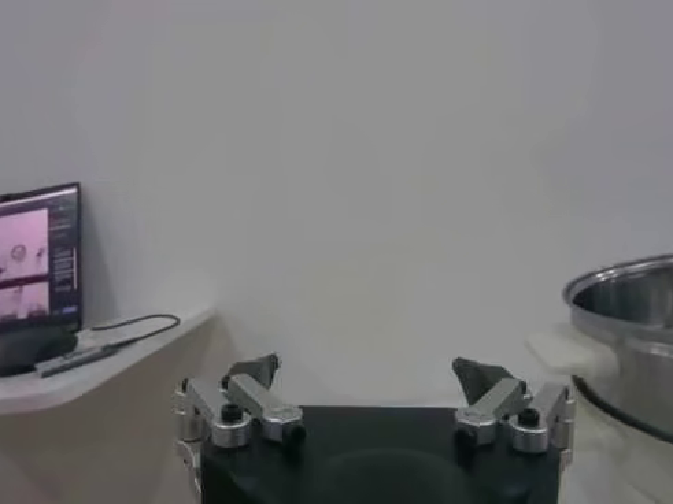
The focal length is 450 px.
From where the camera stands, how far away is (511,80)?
2.202 feet

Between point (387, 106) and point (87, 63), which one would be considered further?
point (87, 63)

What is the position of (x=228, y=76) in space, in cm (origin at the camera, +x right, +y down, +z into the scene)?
(-18.2, -29.6, 76.5)

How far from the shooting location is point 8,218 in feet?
2.722

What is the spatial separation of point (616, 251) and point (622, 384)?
1.372ft

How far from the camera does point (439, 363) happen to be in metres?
0.716

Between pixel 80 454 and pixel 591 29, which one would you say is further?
pixel 80 454

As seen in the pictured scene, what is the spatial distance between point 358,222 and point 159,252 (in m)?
0.358

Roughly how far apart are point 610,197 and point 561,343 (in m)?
0.405

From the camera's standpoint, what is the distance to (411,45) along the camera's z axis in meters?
0.700

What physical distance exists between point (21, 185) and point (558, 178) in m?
0.944

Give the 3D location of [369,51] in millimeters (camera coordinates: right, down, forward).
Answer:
(53, -318, 714)

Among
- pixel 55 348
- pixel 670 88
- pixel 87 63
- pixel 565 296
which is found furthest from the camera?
pixel 87 63

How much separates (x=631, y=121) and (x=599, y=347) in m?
0.473

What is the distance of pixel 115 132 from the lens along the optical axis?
2.662 feet

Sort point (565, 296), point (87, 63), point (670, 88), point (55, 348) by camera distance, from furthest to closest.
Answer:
1. point (87, 63)
2. point (670, 88)
3. point (55, 348)
4. point (565, 296)

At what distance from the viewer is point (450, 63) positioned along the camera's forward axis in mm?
689

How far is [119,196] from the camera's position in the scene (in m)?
0.815

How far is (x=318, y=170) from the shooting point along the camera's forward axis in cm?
73.9

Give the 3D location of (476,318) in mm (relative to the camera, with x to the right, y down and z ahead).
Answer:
(220, 104, 701)

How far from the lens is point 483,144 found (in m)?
0.685

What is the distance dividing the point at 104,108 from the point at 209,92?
0.202 metres

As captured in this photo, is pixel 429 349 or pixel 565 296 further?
pixel 429 349
